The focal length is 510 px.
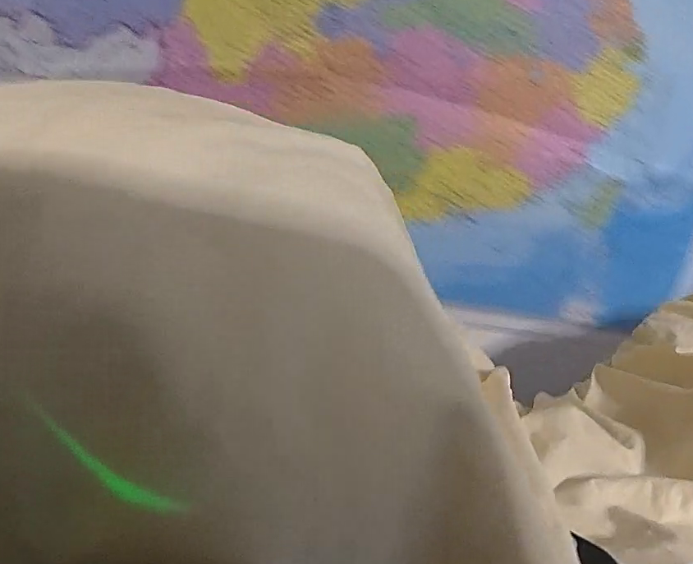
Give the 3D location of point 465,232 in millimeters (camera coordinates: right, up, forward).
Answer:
(89, 38, 370)

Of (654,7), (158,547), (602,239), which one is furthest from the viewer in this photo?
(602,239)

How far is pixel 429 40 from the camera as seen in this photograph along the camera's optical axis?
0.302m

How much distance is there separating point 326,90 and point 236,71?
0.062 metres

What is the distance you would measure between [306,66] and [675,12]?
26.9 centimetres

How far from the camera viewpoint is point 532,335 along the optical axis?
414 mm

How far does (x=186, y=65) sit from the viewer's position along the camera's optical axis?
1.025 ft

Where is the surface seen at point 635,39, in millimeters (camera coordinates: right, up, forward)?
(199, 177, 285)

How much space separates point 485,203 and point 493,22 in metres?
0.132

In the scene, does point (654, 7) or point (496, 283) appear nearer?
point (654, 7)

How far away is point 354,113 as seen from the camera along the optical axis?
32.8 cm

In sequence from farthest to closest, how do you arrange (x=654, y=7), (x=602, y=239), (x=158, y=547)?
1. (x=602, y=239)
2. (x=654, y=7)
3. (x=158, y=547)

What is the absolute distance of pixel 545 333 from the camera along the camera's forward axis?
0.412 meters

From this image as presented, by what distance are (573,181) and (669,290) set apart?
0.489ft

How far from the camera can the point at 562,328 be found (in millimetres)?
409

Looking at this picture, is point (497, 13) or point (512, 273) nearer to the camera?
point (497, 13)

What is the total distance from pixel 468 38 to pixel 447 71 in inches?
1.08

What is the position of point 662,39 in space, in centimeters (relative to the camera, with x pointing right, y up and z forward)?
(22.2, 18.1, 28.2)

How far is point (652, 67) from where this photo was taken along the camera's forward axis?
0.294 meters

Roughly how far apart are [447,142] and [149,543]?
0.317 meters

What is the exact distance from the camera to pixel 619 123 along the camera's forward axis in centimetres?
31.8

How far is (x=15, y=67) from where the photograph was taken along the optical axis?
30.7 cm

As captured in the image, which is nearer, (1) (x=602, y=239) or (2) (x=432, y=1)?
(2) (x=432, y=1)
